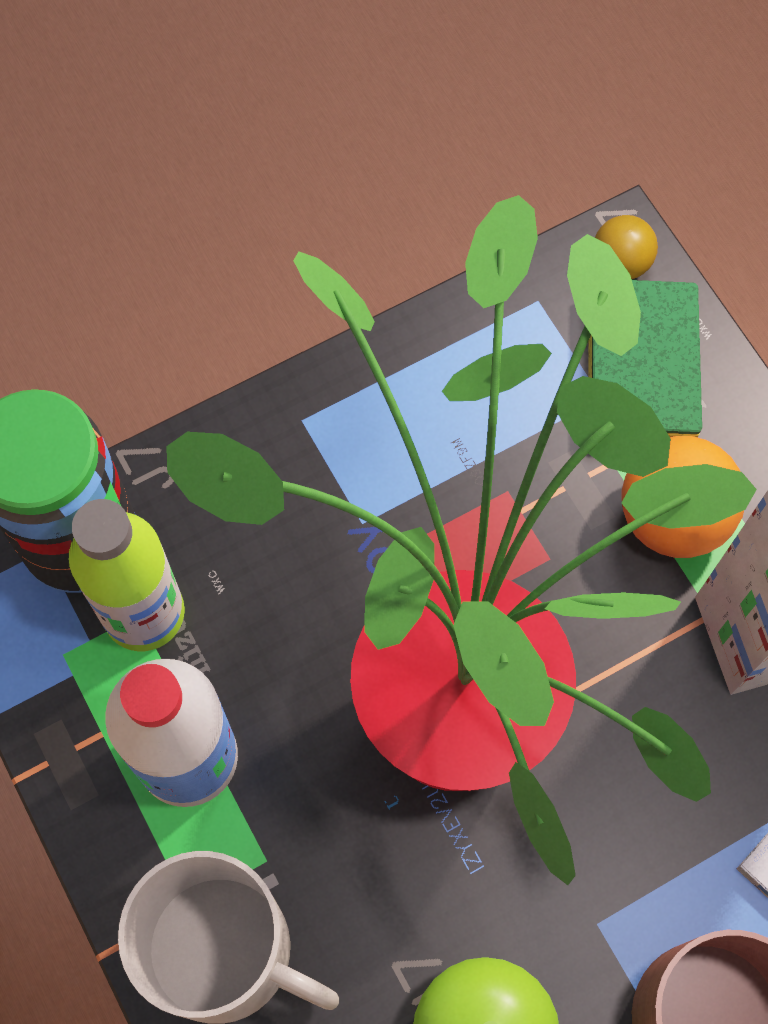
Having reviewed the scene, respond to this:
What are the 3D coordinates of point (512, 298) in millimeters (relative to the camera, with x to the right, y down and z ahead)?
(87, -144, 1042)

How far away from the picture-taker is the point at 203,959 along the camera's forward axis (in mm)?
891

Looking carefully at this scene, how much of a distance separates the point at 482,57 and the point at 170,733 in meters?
1.51

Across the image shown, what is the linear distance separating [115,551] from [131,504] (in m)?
0.18

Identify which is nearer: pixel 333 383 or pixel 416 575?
pixel 416 575

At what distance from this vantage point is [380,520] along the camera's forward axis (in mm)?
615

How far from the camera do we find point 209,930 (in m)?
0.90

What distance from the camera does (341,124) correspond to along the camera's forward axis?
206.0 centimetres

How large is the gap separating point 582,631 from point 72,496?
1.080 ft

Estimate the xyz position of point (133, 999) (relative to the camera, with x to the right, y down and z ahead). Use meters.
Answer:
(-0.144, 0.280, 0.887)

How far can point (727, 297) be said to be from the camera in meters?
1.98

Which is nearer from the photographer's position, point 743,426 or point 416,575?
point 416,575

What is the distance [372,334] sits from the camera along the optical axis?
103.2 centimetres

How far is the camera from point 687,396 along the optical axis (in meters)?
0.99

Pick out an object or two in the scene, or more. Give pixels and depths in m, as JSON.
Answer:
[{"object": "mug", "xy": [209, 941], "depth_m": 0.894}, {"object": "bottle", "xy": [172, 732], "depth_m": 0.797}]

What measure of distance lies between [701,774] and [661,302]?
418 millimetres

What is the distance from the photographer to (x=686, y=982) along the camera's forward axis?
88.8 centimetres
